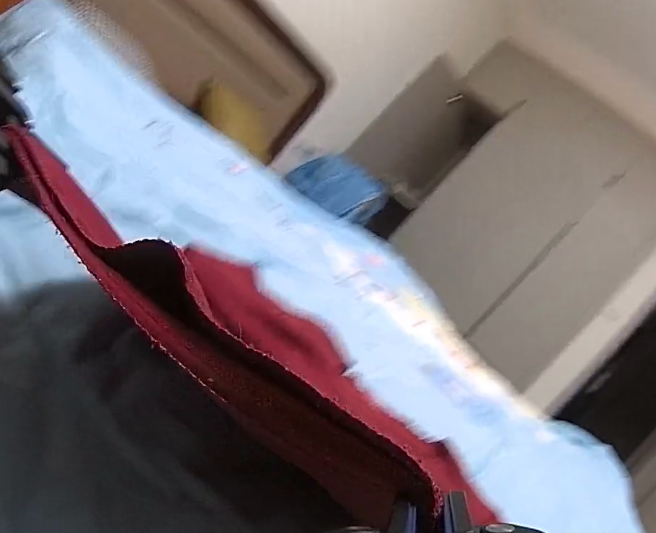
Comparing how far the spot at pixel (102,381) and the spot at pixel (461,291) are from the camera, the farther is the spot at pixel (461,291).
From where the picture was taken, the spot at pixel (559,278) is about 294 cm away.
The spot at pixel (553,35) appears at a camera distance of 327 cm.
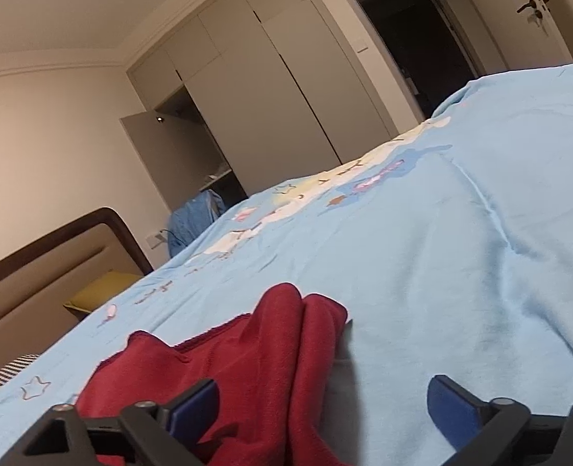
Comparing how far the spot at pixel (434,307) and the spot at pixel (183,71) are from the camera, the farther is the spot at pixel (183,71).
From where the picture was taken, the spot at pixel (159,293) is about 100 cm away.
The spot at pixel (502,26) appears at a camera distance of 187 cm.
